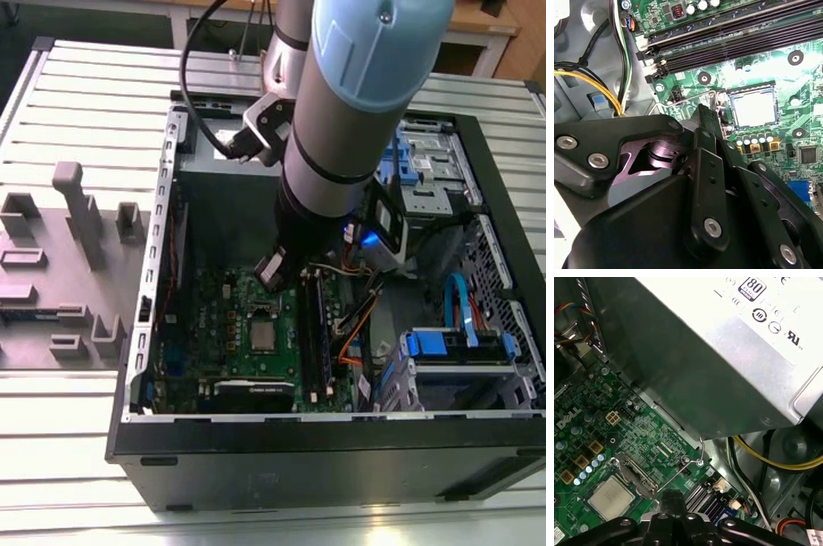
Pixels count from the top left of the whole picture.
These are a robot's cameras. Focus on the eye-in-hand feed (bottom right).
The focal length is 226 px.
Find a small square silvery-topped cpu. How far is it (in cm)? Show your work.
Pixel: (612, 497)
Endpoints: (598, 485), (624, 513)
Size in the image = sqrt((624 - 598)**2 + (513 - 485)**2) = 38 px
True size ~ 3.5 cm
Distance from the camera = focal length * true size / size in the image = 226 * 3.5 / 38 = 20.8 cm
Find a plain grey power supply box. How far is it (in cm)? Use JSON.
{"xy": [704, 359], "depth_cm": 10.1}
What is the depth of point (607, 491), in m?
0.20
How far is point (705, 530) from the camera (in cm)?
9.7
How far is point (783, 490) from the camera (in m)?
0.23
